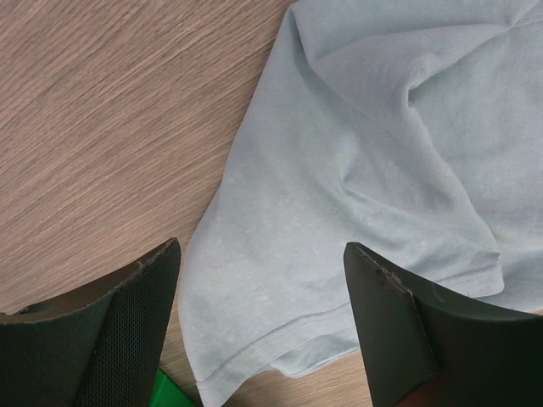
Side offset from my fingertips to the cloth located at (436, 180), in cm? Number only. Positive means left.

-9.1

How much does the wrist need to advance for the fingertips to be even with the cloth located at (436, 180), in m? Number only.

0.040

